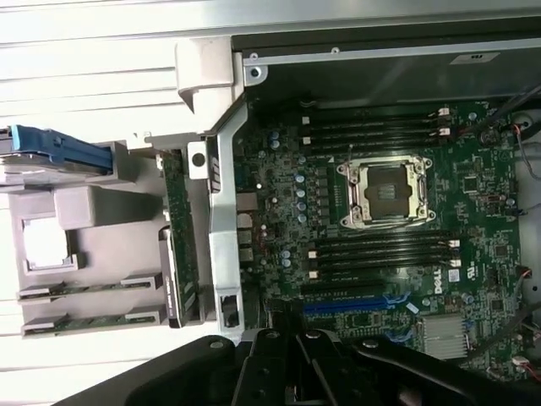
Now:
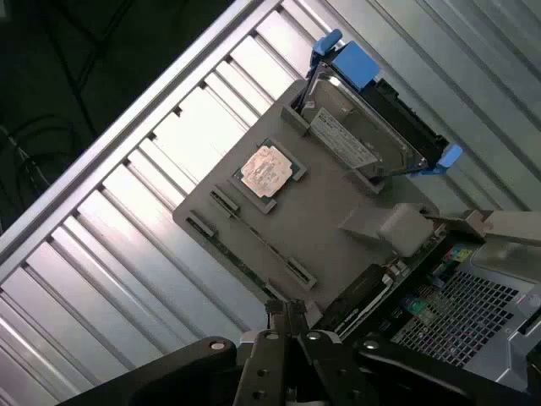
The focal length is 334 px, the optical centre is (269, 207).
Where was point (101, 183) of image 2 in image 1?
out of view
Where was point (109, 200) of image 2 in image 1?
out of view
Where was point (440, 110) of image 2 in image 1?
hidden
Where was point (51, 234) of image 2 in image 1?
out of view
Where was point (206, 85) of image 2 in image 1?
out of view
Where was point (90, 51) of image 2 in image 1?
out of view
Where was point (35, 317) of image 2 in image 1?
out of view
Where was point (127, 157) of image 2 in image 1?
out of view
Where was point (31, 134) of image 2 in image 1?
out of view
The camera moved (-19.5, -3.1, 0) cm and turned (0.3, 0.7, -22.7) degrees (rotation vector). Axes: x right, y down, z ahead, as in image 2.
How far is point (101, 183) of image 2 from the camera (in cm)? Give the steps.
Match in image 1: out of view, so can't triangulate
Depth by eye ≈ 36.8 cm
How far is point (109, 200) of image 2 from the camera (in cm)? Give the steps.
Match in image 1: out of view, so can't triangulate
Depth by eye ≈ 36.7 cm
